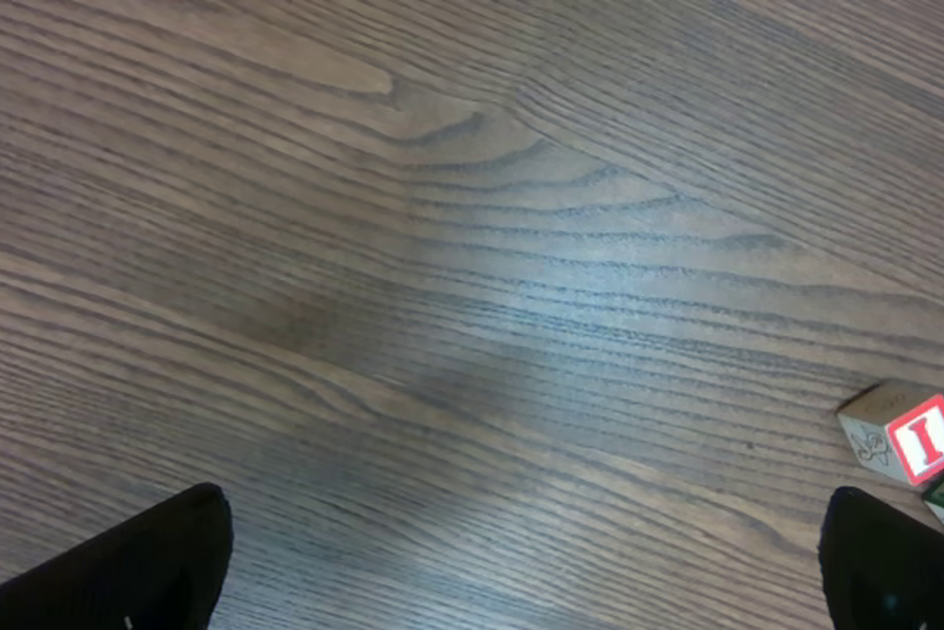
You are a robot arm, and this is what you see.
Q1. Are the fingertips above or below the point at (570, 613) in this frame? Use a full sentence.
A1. The fingertips appear above the point at (570, 613) in the frame.

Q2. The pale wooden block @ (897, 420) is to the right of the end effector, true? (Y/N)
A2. Y.

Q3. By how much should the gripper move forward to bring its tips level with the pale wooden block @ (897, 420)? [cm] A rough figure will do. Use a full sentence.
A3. The forward distance from the fingertips along the gripper's axis to the pale wooden block @ (897, 420) is 12 cm.

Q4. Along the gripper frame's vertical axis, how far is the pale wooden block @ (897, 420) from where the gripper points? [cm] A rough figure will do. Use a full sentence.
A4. The TCP, moving up or down in the tool frame to center on the pale wooden block @ (897, 420), needs to go 7 cm down.

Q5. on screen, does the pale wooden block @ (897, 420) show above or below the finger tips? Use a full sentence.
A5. In the image, the pale wooden block @ (897, 420) is above the finger tips.

